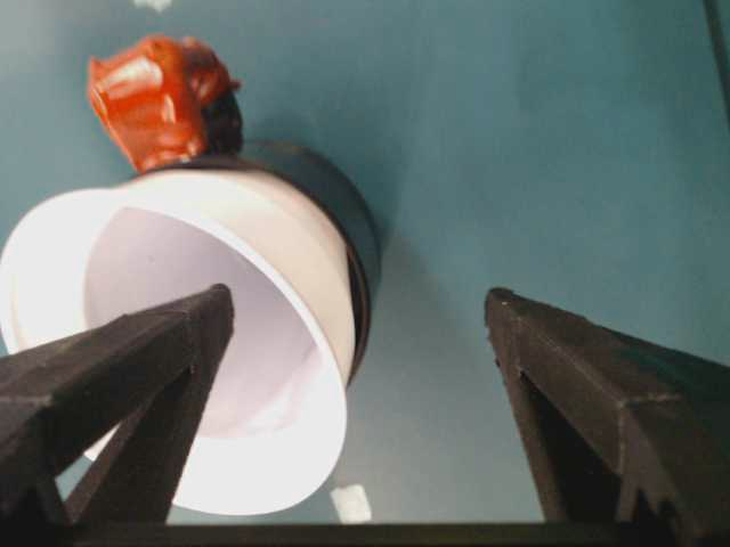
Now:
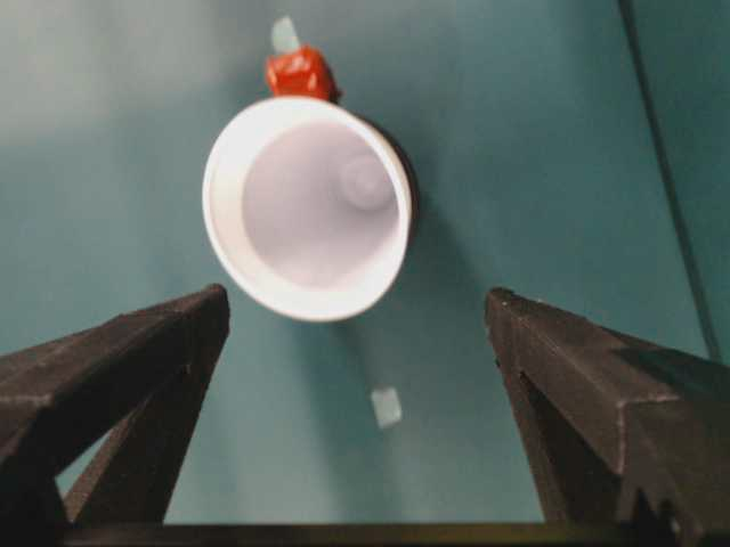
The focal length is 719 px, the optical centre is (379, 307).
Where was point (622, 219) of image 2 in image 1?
[674, 244]
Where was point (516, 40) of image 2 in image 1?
out of view
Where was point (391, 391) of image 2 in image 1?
[358, 488]
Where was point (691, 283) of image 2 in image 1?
out of view
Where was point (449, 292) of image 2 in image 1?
[426, 358]
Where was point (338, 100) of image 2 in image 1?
[232, 98]
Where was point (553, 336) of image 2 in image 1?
on the gripper
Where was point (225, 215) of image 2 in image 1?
hidden
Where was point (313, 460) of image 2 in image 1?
out of view
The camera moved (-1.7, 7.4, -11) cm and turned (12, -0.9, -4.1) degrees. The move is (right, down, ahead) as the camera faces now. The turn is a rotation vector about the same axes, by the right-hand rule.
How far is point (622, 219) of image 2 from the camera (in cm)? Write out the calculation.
Same point in image 1: (674, 244)
Lens distortion: small
Without the rotation = (674, 244) rotated by (-12, 0.9, 4.1) degrees = (688, 417)
Shift in y = 417 - 219 = 198 px
Pixels from centre = 417 - 307 = 110 px
Depth = (focal length * move down - pixels from centre * move ahead) / shift = (719 * 7.4 - 110 * (-11)) / 198 = (5320.6 - (-1210)) / 198 = 6530.6 / 198 = 33.0 cm
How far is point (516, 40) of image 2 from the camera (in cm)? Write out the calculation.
Same point in image 1: out of view, so can't triangulate
Depth by eye: about 32.6 cm
